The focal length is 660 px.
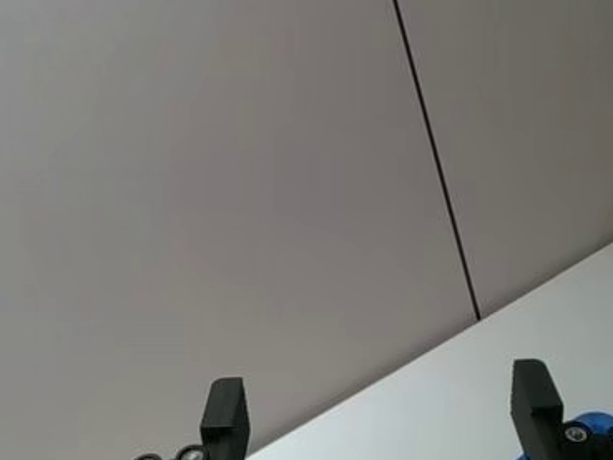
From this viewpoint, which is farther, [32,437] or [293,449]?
[293,449]

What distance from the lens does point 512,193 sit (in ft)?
1.972

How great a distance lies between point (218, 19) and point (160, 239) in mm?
166

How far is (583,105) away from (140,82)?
1.365 ft

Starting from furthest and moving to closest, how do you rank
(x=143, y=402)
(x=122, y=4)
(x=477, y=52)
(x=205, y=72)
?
(x=477, y=52)
(x=143, y=402)
(x=205, y=72)
(x=122, y=4)

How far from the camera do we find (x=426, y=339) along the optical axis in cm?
59.8

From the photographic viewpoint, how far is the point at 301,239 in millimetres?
530

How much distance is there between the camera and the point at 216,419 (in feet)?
0.573

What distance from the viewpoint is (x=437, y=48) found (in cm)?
53.8

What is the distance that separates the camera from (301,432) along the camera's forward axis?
1.784 ft

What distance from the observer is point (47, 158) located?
445mm

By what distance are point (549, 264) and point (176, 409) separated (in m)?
0.372

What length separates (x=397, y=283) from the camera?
57.4 centimetres

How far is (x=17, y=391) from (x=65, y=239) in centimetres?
11.0

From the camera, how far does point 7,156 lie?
1.430ft

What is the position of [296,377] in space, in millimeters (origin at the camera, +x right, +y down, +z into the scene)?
(-7, 121, 555)

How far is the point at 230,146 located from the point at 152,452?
23.9 cm

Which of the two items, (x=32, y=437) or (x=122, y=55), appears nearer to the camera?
(x=122, y=55)

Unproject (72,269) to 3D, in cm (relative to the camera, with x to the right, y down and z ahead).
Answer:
(-16.2, 2.7, 46.8)

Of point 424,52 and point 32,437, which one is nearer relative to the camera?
point 32,437

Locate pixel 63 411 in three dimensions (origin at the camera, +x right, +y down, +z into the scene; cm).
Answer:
(-17.2, 12.8, 48.8)

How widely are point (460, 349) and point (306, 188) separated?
200 millimetres

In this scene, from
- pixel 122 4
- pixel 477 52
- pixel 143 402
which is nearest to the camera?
pixel 122 4
